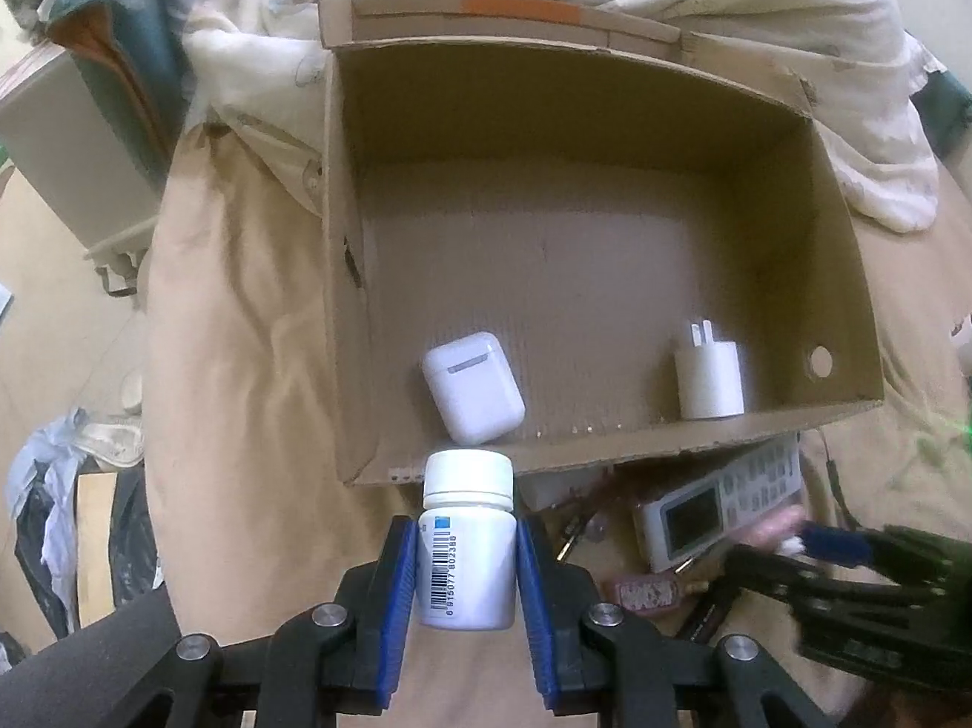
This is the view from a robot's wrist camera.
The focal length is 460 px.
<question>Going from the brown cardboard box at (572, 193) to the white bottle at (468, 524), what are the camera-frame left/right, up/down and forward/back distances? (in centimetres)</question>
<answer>Left by 6.7 centimeters / down by 16.5 centimeters / back by 15.4 centimeters</answer>
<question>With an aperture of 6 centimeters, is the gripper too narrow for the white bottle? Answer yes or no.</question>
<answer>No</answer>
